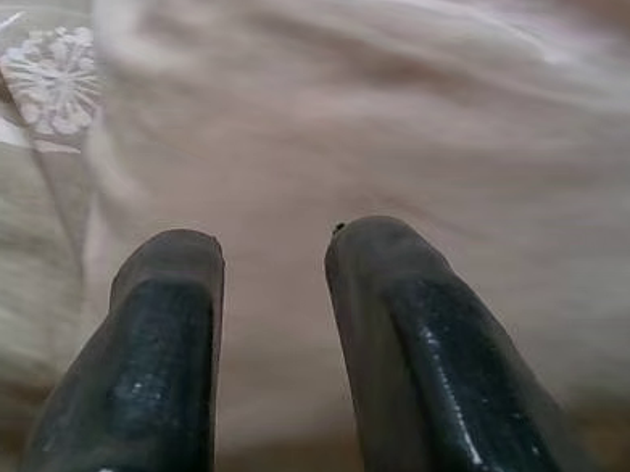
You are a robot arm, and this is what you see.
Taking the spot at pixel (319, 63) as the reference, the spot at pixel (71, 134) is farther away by 8.4 cm.
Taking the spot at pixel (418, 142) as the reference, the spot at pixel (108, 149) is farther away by 3.2 cm.
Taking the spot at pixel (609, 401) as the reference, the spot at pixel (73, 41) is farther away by 11.6 cm.
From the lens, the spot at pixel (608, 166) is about 17.8 cm away.
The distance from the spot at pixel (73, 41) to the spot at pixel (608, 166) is 23.2 cm.
